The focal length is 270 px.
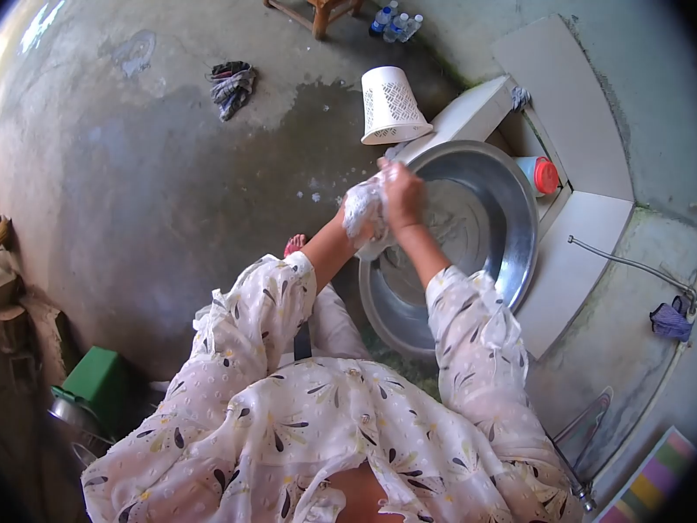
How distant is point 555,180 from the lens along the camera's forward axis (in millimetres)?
853

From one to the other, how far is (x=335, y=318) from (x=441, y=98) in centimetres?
114.9

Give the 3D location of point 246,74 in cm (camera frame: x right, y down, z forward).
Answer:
(-43.3, -78.8, 87.8)

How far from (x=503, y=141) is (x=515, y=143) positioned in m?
0.064

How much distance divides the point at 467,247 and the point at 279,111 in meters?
0.937

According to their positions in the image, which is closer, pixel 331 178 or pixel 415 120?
pixel 415 120

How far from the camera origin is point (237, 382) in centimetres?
22.8

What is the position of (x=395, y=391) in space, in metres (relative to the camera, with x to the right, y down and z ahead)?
(0.053, 0.148, 0.277)

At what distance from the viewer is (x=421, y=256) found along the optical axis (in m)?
0.401

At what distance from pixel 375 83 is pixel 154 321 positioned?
1655 millimetres

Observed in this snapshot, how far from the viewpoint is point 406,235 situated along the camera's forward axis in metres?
0.405

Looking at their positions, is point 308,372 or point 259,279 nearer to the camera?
point 308,372

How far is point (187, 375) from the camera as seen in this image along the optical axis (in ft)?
0.704

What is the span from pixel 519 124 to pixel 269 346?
1218 mm

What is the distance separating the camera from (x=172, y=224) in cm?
105.7

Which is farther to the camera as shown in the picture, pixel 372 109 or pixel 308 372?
pixel 372 109

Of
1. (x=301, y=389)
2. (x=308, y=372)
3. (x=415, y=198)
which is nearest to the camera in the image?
(x=301, y=389)

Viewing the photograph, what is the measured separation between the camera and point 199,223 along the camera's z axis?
1.090 m

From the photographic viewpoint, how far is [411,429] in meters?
0.218

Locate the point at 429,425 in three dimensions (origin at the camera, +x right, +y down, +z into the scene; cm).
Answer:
(8.9, 18.0, 24.5)

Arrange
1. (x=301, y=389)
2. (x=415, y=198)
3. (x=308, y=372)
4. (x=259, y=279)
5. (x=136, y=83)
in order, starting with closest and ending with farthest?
(x=301, y=389)
(x=308, y=372)
(x=259, y=279)
(x=415, y=198)
(x=136, y=83)

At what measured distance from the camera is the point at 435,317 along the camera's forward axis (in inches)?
14.18

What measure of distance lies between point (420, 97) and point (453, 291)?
3.747 feet
